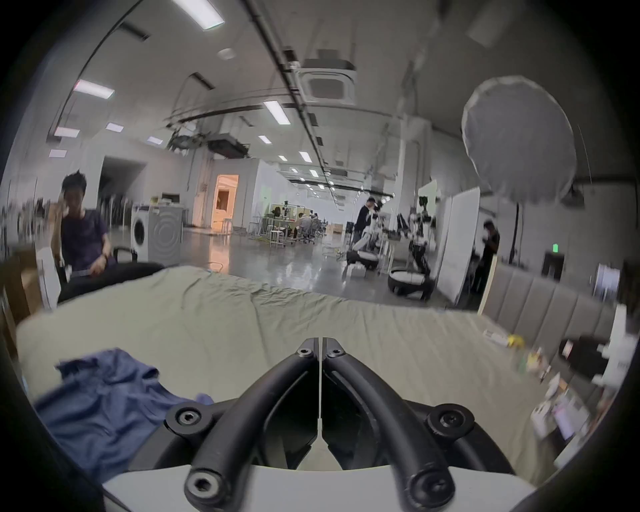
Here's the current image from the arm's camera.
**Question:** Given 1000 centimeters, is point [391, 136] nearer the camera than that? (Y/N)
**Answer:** Y

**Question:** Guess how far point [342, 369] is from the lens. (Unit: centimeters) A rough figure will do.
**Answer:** 8 centimeters.

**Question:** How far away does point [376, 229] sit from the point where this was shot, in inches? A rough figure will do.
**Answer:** Roughly 152 inches.

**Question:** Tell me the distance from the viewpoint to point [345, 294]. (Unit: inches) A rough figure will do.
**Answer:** 98 inches or so.

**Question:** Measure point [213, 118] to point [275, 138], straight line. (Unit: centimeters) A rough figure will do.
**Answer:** My estimate is 258 centimeters.

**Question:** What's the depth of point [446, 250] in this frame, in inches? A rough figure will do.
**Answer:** I'd estimate 116 inches.

